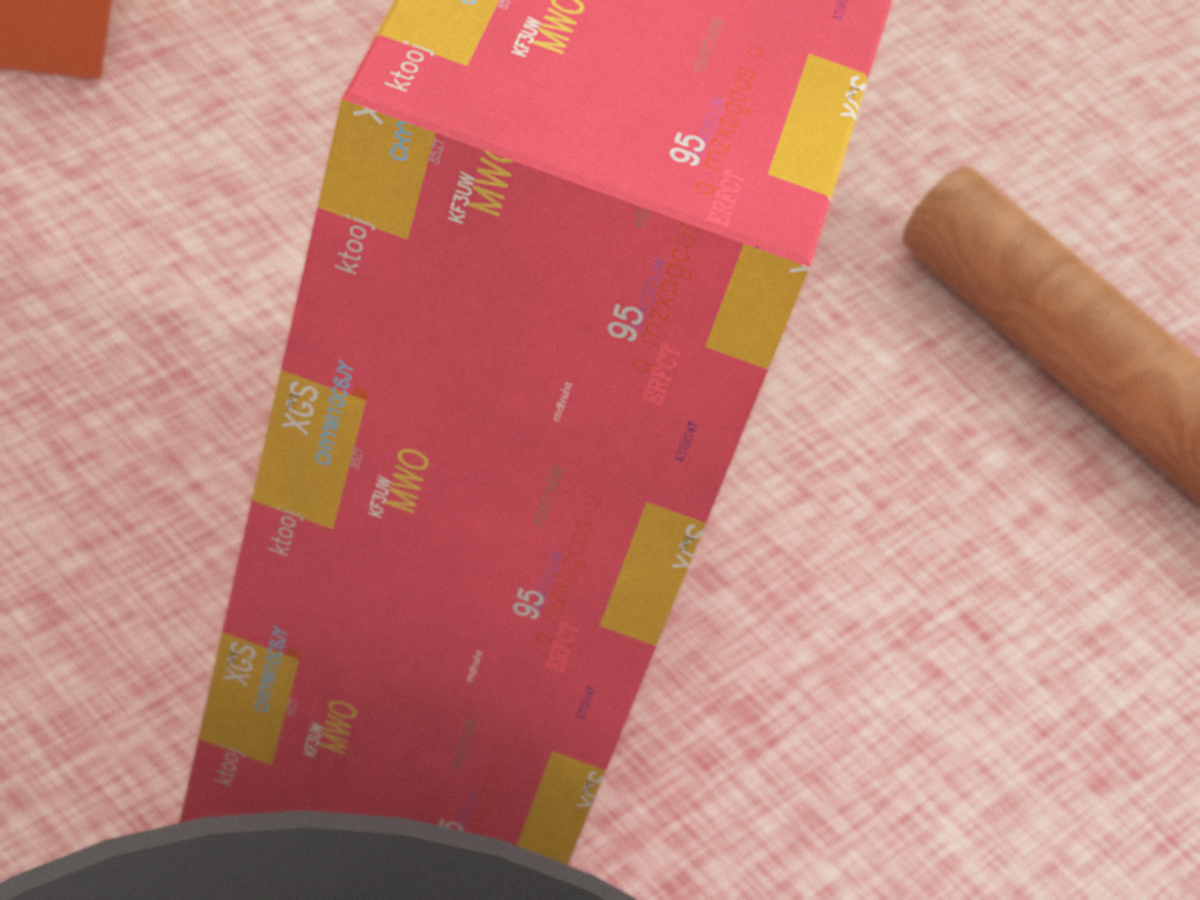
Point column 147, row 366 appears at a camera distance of 23.4 inches.
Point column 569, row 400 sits 15.3 inches from the camera.
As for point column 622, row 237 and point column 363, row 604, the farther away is point column 363, row 604.
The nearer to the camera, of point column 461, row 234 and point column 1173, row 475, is point column 461, row 234.
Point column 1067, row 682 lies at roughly 23.4 inches from the camera.
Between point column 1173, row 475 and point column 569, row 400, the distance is 11.1 inches.
